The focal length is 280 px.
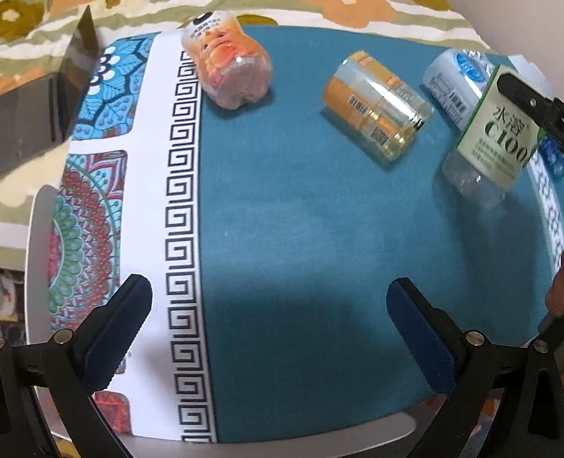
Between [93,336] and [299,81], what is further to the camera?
[299,81]

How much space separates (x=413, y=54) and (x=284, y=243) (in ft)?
0.952

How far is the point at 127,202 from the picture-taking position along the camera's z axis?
7.68 inches

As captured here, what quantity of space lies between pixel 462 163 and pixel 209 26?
23.6cm

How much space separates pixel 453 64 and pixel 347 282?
0.233 metres

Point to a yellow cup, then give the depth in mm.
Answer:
(378,104), 182 mm

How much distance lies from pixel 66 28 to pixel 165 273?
82.8cm

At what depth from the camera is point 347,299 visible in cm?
19.6

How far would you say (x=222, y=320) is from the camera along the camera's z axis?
18.4cm

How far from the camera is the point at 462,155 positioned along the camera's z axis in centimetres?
17.7

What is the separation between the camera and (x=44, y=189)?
0.157 metres

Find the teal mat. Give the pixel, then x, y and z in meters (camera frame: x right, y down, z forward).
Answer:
[317, 215], at (0.026, -0.010, 0.209)

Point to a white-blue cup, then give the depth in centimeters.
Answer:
[456, 81], 20.6 centimeters

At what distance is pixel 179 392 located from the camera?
166mm

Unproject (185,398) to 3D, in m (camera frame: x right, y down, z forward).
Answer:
(-0.067, 0.124, 0.165)

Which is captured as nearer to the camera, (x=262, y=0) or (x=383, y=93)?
(x=383, y=93)

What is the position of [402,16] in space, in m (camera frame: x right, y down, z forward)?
(0.355, -0.583, 0.561)

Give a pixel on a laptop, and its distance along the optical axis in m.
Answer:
[37,111], 0.398 m

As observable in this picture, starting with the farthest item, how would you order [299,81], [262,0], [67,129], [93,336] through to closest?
[262,0], [67,129], [299,81], [93,336]

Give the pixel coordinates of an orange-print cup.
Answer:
(229,59)

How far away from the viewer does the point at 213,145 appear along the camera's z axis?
214 millimetres

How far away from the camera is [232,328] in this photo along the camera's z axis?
0.602ft
